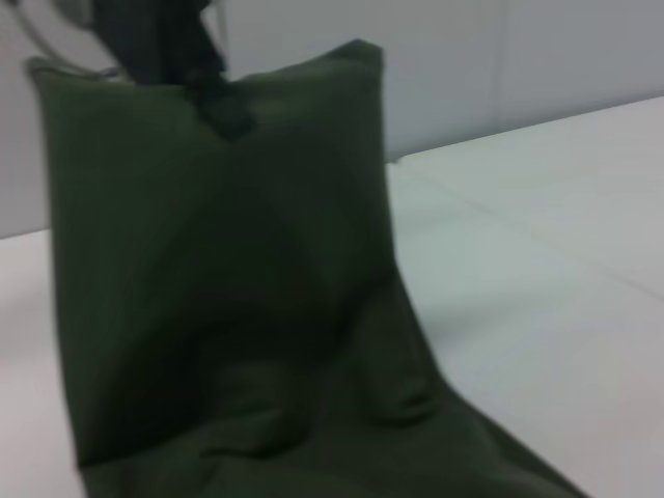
Taking depth into account, the surface at [309, 449] and the surface at [518, 371] are 0.15 m apart.
Looking through the camera, the surface at [627, 42] is about 1.00 m away.
The surface at [368, 447] appears at a camera distance of 0.37 m.
